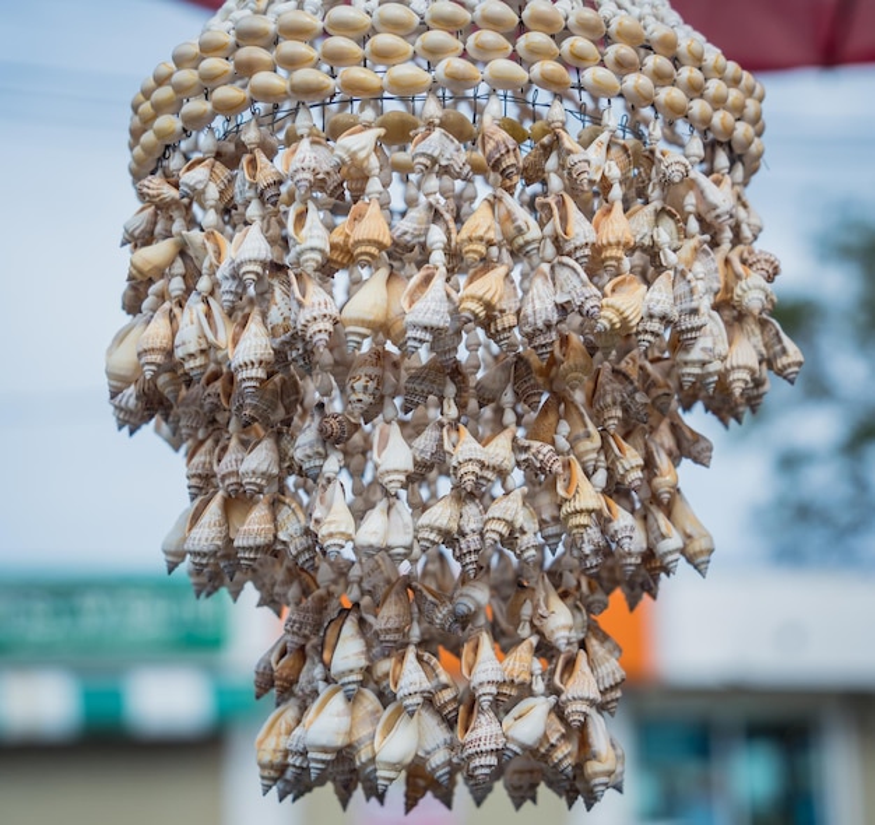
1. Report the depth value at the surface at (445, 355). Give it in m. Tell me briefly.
I'd say 0.796 meters.
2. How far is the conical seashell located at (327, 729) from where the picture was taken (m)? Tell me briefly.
Around 0.801 meters.
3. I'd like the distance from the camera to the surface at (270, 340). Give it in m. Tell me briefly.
About 0.797 meters from the camera.
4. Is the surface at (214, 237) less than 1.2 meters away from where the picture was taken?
yes
